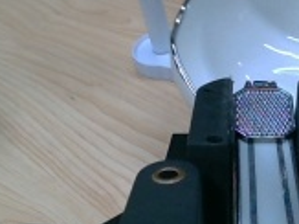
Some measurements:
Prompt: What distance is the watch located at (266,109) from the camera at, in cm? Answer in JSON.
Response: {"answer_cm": 10.8}

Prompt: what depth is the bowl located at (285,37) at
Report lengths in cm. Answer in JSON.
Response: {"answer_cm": 29.0}

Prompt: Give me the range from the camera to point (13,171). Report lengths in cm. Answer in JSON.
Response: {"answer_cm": 33.4}

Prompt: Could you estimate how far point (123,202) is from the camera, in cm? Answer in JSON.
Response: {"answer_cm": 28.3}

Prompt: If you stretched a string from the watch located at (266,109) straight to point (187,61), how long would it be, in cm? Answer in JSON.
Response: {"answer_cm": 16.8}

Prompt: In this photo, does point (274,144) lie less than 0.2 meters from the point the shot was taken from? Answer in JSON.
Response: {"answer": true}

